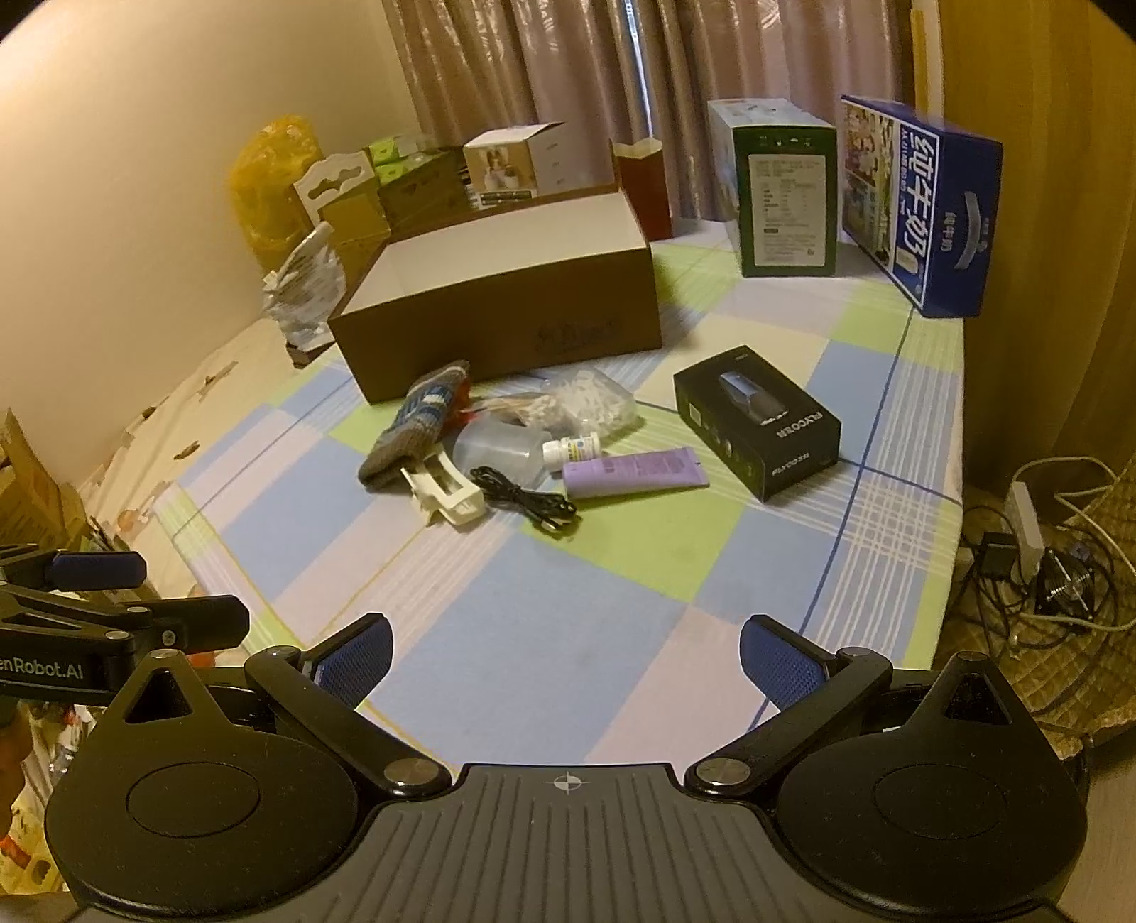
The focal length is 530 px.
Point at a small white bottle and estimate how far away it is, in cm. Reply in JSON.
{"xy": [577, 446], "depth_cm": 43.3}
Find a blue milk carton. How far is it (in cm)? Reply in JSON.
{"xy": [921, 181], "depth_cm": 41.4}
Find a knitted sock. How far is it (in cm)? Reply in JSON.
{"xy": [419, 421], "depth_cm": 44.8}
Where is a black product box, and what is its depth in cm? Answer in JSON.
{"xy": [771, 434], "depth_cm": 37.2}
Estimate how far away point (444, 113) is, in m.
1.754
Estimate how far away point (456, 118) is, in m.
1.755
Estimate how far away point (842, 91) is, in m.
1.016
